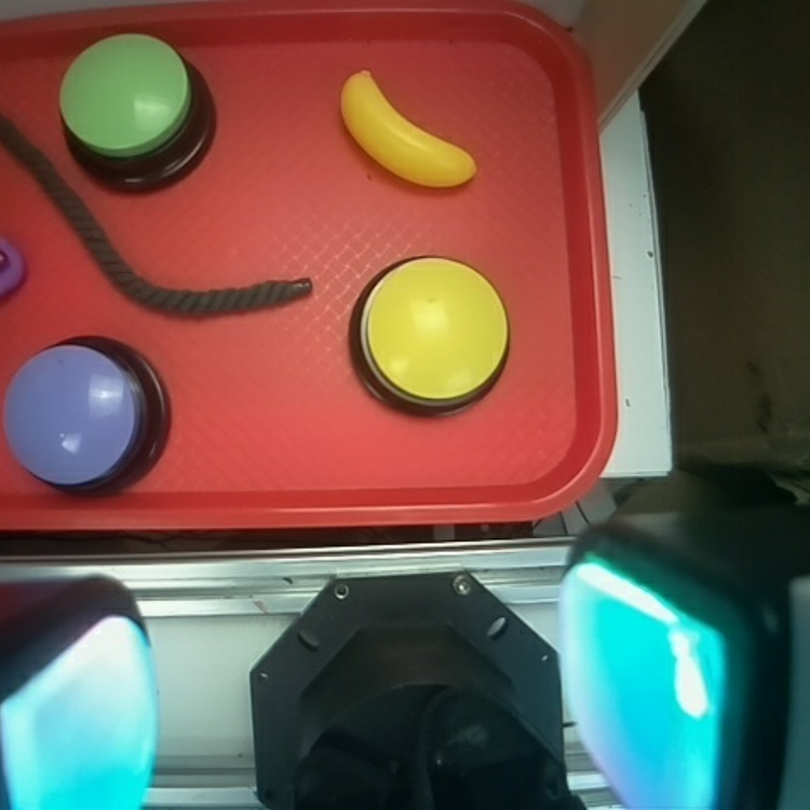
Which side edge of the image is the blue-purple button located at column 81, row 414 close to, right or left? Left.
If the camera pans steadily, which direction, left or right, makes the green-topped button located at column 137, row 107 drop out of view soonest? Right.
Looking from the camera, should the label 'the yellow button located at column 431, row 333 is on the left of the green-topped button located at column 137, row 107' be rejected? Yes.
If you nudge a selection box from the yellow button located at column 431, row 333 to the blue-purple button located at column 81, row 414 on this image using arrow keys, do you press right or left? Left.
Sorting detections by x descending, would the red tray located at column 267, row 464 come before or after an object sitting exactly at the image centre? After.
